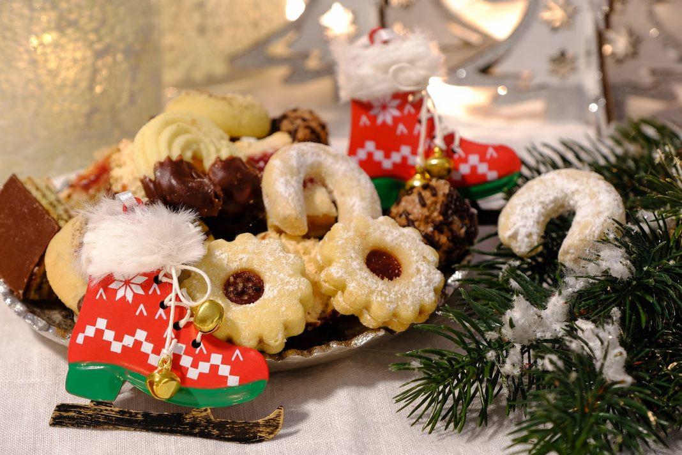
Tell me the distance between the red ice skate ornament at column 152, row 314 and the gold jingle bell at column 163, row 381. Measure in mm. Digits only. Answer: 27
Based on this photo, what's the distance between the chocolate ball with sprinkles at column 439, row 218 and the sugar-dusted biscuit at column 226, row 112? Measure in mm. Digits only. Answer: 119
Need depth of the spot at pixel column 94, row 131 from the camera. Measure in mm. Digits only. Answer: 667
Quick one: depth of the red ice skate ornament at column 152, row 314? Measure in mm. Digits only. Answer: 391
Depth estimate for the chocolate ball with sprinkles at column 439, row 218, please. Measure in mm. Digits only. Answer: 455
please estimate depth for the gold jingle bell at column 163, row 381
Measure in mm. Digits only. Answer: 381
